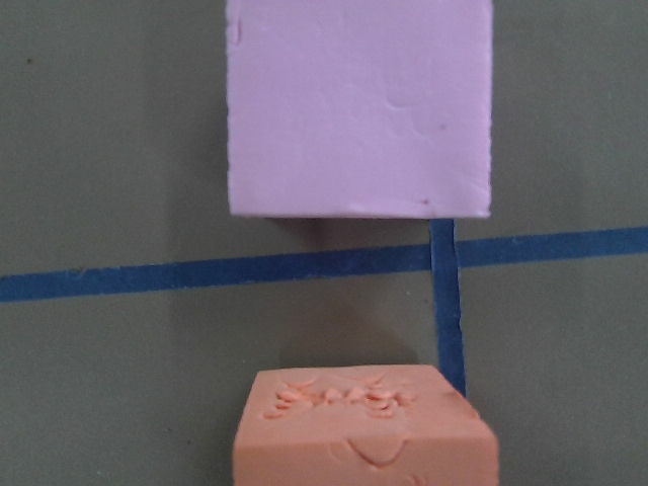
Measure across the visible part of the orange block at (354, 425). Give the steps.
True size ≈ 6.0 cm
Opposite edges: (239, 425), (486, 425)
Size in pixels = 486 - 239 = 247 px
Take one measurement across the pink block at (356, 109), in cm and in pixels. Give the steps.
True size ≈ 6.1 cm
Opposite edges: (229, 109), (490, 109)
Size in pixels = 490 - 229 = 261 px
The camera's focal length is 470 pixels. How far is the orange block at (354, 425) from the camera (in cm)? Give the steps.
Distance from the camera = focal length · true size / size in pixels = 470 · 6.0 / 247 = 11.4 cm
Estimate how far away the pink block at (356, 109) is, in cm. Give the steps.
Distance from the camera = focal length · true size / size in pixels = 470 · 6.1 / 261 = 11.0 cm
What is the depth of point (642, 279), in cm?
17.2
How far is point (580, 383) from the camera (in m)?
0.17
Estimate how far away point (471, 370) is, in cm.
17.4
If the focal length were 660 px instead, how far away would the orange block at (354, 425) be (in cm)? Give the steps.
Distance from the camera = focal length · true size / size in pixels = 660 · 6.0 / 247 = 16.0 cm
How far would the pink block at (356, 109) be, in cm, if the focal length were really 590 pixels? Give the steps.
Distance from the camera = focal length · true size / size in pixels = 590 · 6.1 / 261 = 13.8 cm
